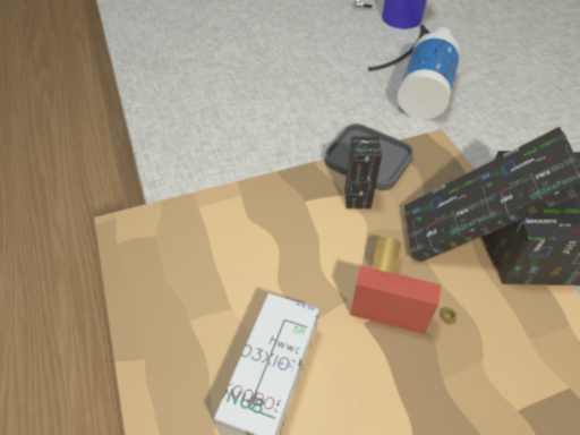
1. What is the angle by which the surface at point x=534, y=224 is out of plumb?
~90 degrees
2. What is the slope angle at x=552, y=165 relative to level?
~44 degrees
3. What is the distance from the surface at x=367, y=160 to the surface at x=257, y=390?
~24.7 cm
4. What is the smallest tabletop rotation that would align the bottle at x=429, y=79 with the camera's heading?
~20 degrees
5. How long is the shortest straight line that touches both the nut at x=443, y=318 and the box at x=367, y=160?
~14.2 cm
